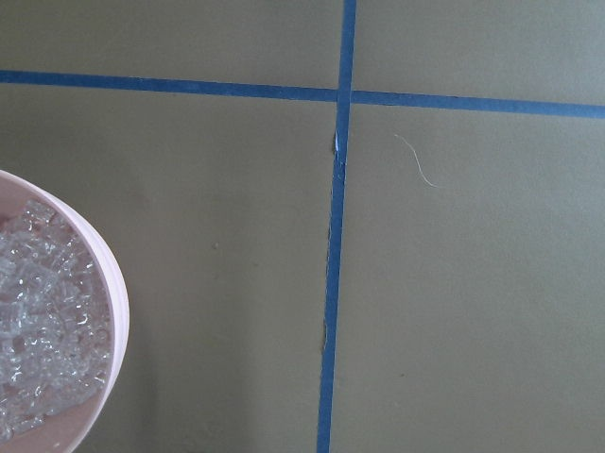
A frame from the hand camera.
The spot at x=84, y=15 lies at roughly 0.345 m from the camera.
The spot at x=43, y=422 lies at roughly 0.298 m from the camera.
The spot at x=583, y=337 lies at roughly 0.349 m from the camera.
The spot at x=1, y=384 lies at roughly 0.298 m from the camera.
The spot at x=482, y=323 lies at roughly 0.348 m from the camera.
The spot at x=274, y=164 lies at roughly 0.346 m from the camera.
